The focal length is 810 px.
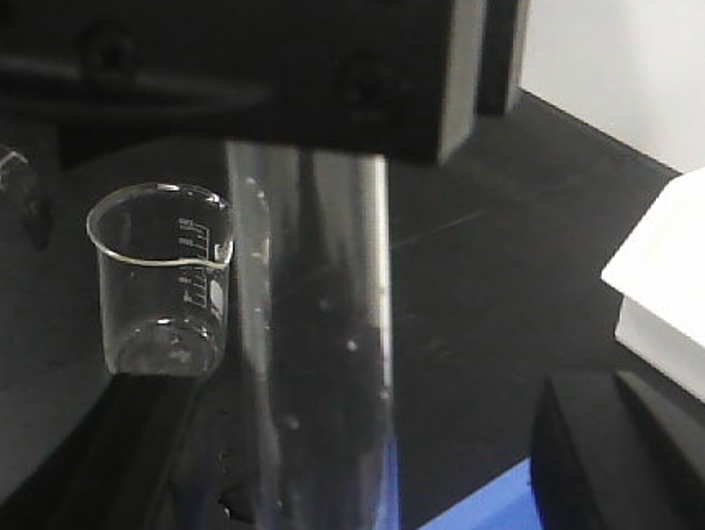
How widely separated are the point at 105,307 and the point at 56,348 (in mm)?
84

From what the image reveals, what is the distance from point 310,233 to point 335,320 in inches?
0.46

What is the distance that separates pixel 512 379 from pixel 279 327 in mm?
466

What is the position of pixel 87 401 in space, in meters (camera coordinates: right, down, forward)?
(-0.153, 0.079, 0.486)

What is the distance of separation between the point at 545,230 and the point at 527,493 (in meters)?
0.340

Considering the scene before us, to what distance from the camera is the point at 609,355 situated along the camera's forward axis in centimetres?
57.7

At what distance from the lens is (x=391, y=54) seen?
0.068 metres

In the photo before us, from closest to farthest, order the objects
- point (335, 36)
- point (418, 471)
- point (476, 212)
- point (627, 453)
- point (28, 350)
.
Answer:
point (335, 36)
point (627, 453)
point (418, 471)
point (28, 350)
point (476, 212)

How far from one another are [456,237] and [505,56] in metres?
0.594

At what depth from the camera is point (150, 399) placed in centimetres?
10.5

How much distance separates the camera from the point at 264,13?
67 millimetres

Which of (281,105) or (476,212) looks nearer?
(281,105)

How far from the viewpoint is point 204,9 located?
68 millimetres

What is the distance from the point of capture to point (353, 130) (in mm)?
71

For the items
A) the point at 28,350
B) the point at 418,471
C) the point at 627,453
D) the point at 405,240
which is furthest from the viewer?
the point at 405,240

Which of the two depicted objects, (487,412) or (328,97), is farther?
(487,412)

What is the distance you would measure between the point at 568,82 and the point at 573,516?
79.0 centimetres

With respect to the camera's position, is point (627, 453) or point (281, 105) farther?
point (627, 453)

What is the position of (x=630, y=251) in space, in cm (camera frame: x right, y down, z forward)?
(17.6, -0.8, 51.2)

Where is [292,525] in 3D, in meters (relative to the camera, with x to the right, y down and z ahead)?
(-0.008, 0.036, 0.114)

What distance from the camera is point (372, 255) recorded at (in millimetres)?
97

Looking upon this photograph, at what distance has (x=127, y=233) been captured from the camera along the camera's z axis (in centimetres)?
45.8

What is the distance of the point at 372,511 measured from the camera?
0.378ft
